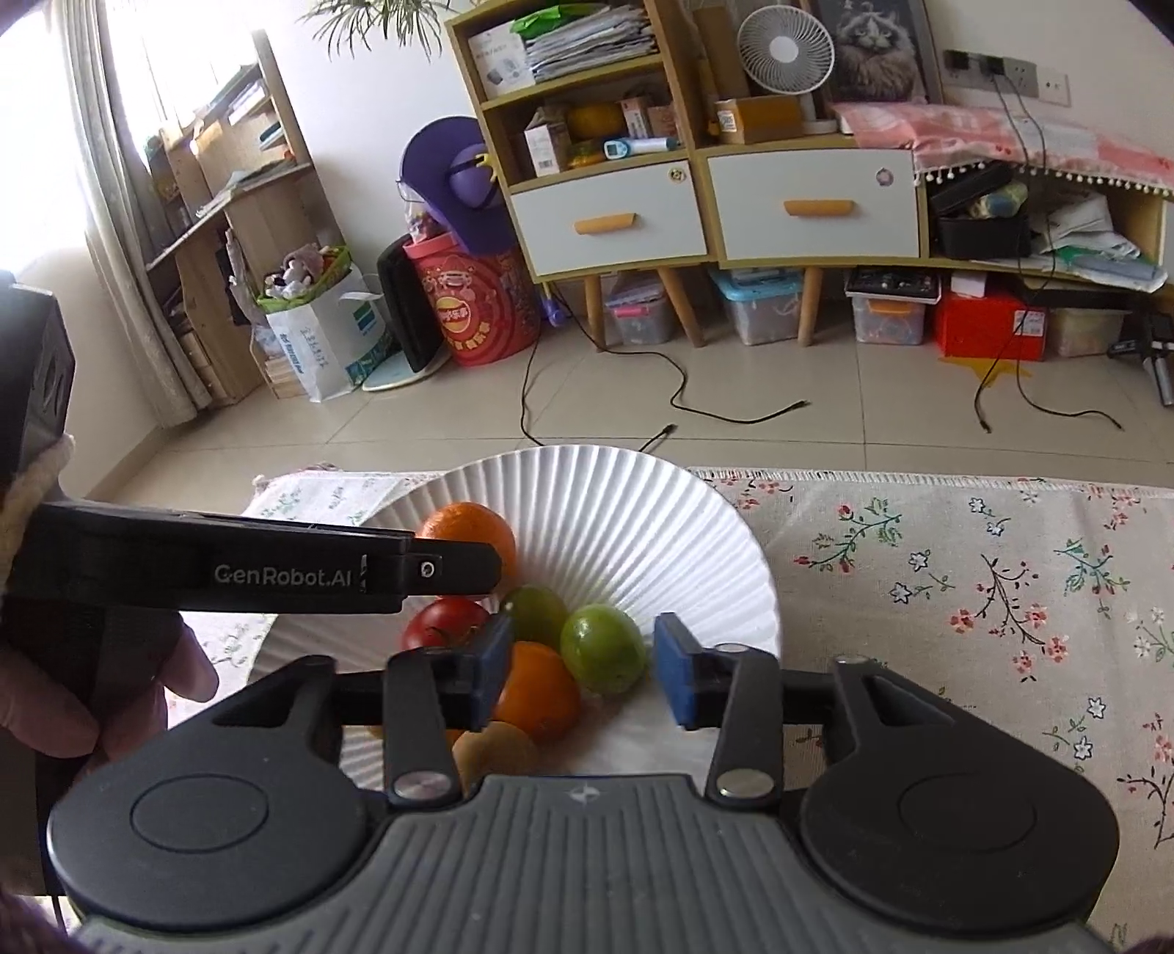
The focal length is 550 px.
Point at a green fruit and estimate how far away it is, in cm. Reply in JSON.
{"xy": [605, 654], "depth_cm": 16.0}
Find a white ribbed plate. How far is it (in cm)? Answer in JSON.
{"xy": [621, 528], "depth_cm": 21.4}
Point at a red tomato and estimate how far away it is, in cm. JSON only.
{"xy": [446, 621], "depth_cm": 18.6}
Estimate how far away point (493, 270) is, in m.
1.154
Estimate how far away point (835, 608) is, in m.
0.191
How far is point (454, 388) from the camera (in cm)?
122.5
